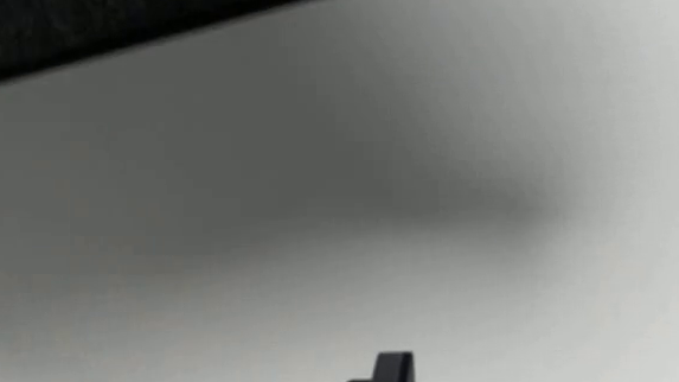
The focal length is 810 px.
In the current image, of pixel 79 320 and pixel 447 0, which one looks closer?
pixel 447 0

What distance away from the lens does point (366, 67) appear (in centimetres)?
24.0

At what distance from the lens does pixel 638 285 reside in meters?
0.252

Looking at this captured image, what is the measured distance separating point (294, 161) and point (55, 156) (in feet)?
0.236

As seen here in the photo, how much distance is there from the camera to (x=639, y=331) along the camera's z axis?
257mm

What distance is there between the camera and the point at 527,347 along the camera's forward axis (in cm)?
26.6

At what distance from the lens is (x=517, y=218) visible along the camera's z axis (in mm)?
249

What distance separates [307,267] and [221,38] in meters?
0.074

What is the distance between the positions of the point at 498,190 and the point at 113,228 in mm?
122

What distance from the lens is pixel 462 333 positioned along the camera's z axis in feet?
0.877

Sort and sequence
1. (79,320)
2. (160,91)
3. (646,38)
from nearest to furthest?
(646,38) < (160,91) < (79,320)

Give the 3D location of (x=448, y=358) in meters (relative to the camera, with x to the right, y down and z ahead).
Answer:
(0.037, 0.057, 0.272)

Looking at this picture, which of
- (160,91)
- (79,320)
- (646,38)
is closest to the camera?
(646,38)

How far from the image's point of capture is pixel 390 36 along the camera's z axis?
235 mm

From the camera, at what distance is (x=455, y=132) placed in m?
0.243

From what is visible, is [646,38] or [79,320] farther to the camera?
[79,320]

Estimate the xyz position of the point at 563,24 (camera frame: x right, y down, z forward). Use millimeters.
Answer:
(63, -46, 226)

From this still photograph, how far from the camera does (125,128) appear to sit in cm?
25.9

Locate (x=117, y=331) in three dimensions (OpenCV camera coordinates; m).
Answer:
(-0.073, 0.048, 0.285)

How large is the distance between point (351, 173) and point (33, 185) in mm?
98

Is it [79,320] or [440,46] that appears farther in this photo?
[79,320]

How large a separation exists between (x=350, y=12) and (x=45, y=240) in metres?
0.123

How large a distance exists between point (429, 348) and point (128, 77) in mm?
125
